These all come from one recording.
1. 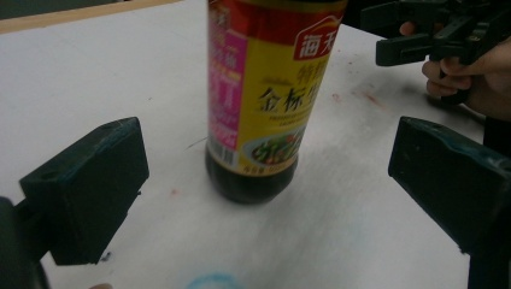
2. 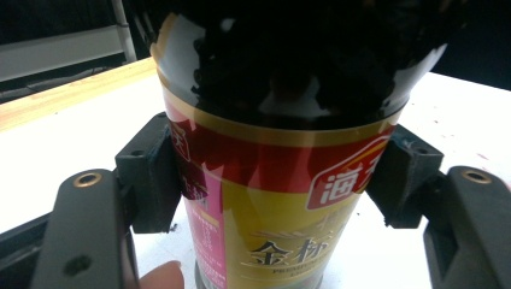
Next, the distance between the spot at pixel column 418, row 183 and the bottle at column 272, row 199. 4.7 cm or so.
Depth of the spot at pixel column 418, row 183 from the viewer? Maybe 8.0 cm.
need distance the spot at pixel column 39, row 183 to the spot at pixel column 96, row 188 About 19.2 cm.
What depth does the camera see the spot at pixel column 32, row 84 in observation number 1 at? 26.1 cm, roughly.
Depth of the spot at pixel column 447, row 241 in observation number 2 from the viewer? Its depth is about 7.0 cm.
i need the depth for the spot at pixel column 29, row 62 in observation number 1 It's 28.8 cm away.
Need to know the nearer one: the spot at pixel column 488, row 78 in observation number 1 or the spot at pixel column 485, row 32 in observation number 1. Closer: the spot at pixel column 485, row 32 in observation number 1
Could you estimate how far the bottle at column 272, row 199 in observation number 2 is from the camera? It's 6.9 cm away.
